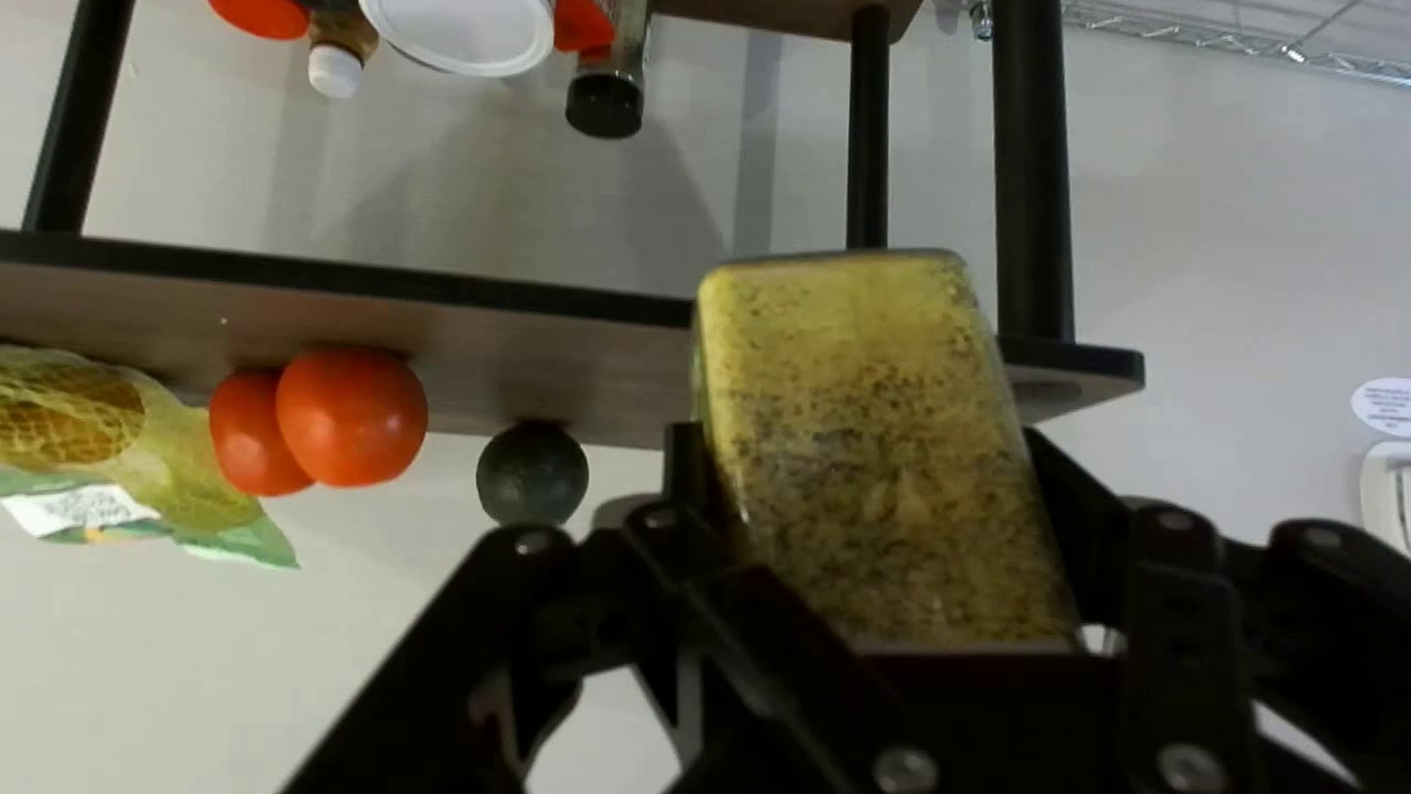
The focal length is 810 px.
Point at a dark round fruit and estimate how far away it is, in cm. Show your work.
Pixel: (532, 474)
Endpoints: (475, 473), (589, 473)
Apparent span = 589 - 475 = 114 px
True span: about 6.6 cm
Depth = focal length * true span / apparent span = 810 * 6.6 / 114 = 46.9 cm
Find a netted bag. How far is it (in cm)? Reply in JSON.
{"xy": [120, 441], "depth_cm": 38.9}
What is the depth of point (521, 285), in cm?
27.9
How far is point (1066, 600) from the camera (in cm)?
13.1
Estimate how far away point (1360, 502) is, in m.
0.817
